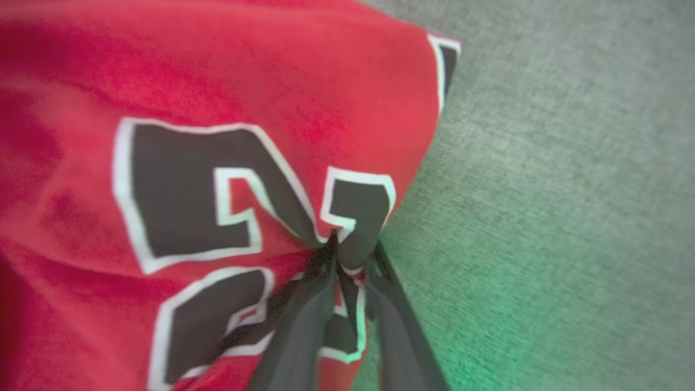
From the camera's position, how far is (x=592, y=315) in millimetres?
71

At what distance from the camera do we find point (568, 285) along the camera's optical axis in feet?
0.233

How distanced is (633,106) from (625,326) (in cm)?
6.0

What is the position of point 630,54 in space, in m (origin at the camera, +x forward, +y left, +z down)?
(0.061, -0.069, -0.034)

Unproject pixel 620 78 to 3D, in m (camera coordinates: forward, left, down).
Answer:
(0.062, -0.067, -0.028)

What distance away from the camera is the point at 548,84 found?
0.064 m

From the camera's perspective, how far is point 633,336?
0.233ft

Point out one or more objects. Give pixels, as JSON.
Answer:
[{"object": "garment", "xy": [271, 81]}]

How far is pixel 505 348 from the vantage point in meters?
0.076

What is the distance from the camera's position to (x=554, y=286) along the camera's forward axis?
72 millimetres

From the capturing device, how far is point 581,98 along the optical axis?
6.3 centimetres

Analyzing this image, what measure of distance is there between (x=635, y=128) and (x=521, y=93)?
0.029m

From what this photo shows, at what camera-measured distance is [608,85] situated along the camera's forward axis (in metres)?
0.062

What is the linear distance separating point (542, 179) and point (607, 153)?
0.016m
